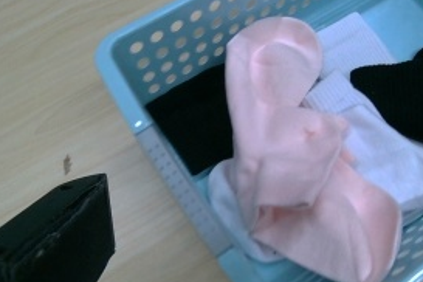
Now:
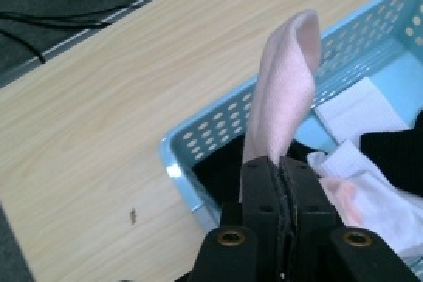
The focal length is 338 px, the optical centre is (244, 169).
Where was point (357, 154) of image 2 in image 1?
[348, 87]
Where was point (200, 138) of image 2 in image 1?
[154, 59]
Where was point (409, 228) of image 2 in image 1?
[411, 174]
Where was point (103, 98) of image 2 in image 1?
[37, 25]
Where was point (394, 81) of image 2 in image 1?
[386, 21]
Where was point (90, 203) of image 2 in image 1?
[11, 148]
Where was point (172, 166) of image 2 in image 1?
[111, 76]
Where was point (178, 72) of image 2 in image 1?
out of view
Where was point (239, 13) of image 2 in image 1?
out of view
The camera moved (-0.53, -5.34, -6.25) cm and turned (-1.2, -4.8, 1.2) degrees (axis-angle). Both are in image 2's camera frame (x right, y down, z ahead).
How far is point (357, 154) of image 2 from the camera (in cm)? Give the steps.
Same point in image 1: (348, 87)
Lens distortion: small
With the camera's turn undone = (348, 87) rotated by (1.2, 4.8, -1.2) degrees = (379, 74)
Disparity in y = 74 - 154 = -80 px
Pixels from centre = 74 - 169 = -95 px
Depth = (focal length · move down - pixels from centre · move ahead) / disparity = (338 · (-5.34) - (-95) · (-6.25)) / (-80) = (-1804.92 - 593.75) / (-80) = -2398.67 / (-80) = 30.0 cm
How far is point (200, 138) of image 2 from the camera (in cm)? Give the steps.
Same point in image 1: (154, 59)
Lens distortion: small
With the camera's turn undone = (154, 59) rotated by (1.2, 4.8, -1.2) degrees = (181, 55)
Disparity in y = 55 - 138 = -83 px
Pixels from centre = 55 - 169 = -114 px
Depth = (focal length · move down - pixels from centre · move ahead) / disparity = (338 · (-5.34) - (-114) · (-6.25)) / (-83) = (-1804.92 - 712.5) / (-83) = -2517.42 / (-83) = 30.3 cm
